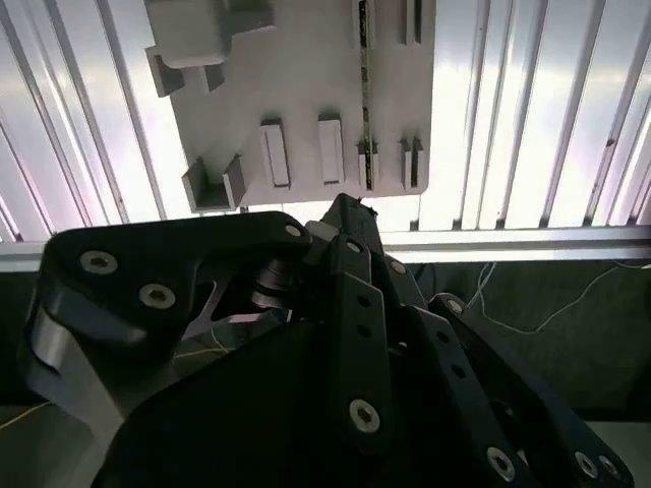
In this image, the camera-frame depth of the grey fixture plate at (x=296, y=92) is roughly thirty-one centimetres.
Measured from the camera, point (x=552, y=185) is thirty-five centimetres away.
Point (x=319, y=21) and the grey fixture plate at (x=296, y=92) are five centimetres apart.
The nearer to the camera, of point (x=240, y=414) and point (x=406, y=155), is point (x=240, y=414).
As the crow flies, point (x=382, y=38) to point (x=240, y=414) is twenty-nine centimetres.
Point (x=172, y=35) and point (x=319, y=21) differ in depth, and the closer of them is point (x=172, y=35).
